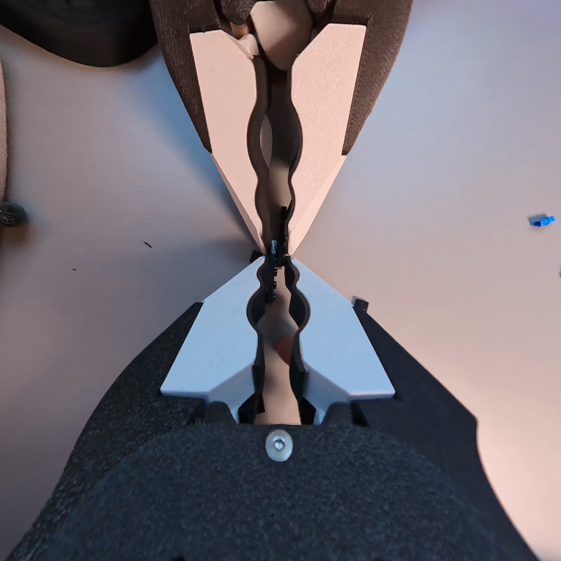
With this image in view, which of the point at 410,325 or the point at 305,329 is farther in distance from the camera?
the point at 410,325

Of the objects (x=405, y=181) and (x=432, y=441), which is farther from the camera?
(x=405, y=181)

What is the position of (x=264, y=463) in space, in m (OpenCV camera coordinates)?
(-0.003, 0.036, 0.047)

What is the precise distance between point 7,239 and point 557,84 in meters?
0.410

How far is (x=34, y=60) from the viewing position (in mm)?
157

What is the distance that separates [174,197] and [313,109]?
10.3 cm

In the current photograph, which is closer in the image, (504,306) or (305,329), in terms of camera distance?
(305,329)

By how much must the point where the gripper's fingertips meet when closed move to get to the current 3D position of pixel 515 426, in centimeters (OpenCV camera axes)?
(15.6, 11.1, 0.3)

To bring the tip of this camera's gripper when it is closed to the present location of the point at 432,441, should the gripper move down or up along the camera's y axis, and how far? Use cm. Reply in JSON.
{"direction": "down", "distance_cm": 5.1}

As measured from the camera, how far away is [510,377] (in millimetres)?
159

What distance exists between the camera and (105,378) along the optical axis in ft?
0.463

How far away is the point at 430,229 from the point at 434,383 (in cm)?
13.5

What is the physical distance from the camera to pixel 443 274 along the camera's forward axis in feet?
0.536

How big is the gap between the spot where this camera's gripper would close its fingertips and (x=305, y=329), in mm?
77

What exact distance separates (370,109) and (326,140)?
0.020 meters

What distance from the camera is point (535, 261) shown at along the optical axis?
0.555 ft

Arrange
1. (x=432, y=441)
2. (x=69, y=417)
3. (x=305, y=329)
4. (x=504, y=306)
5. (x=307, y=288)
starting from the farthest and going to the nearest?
(x=504, y=306) → (x=69, y=417) → (x=307, y=288) → (x=305, y=329) → (x=432, y=441)

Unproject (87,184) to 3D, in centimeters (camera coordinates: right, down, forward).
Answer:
(-12.5, -6.2, 15.2)

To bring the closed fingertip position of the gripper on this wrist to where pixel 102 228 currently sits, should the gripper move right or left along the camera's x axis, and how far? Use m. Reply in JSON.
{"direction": "left", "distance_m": 0.114}

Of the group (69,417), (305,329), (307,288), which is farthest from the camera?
(69,417)

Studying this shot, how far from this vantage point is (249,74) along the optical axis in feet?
0.307

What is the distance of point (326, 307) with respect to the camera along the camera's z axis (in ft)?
0.306

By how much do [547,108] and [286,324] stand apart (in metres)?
0.262

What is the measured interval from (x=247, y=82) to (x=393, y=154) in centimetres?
12.2

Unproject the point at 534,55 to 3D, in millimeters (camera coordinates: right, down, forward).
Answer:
(202, -179, 187)

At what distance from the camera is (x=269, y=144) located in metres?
0.164

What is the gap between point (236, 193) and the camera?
4.83 inches
